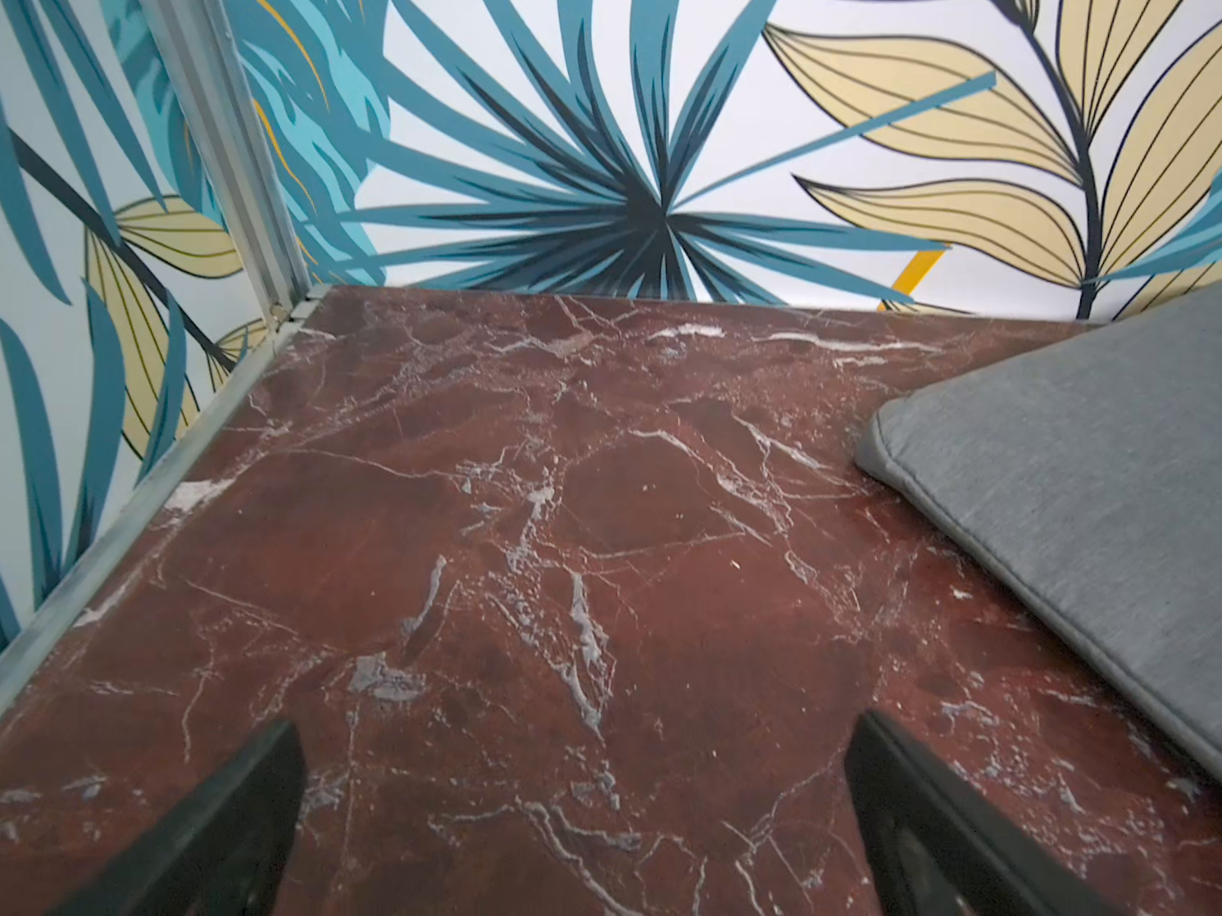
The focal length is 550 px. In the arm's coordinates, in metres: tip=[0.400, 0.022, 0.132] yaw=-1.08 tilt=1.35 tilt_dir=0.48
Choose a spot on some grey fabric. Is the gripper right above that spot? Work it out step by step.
Grey fabric: pixel (1142, 467)
Going straight down, the gripper lands at: (557, 911)
Offset right in the picture ≈ 0.270 m
Offset up in the picture ≈ 0.145 m
Picture right, in the arm's axes = (cos(yaw), sin(yaw)) = (cos(-1.08), sin(-1.08)) = (0.471, -0.882)
Picture up, in the arm's axes = (-sin(yaw), cos(yaw)) = (0.882, 0.471)
Move = offset right × picture right + offset up × picture up = 0.270 × (0.471, -0.882) + 0.145 × (0.882, 0.471) = (0.255, -0.170) m
Target = tip + move = (0.400, 0.022) + (0.255, -0.170) = (0.655, -0.148) m
Distance to move = √(0.255² + (-0.170)²) = 0.306 m
Lined up (within 0.02 m)? 0.306 ≥ 0.02, so no
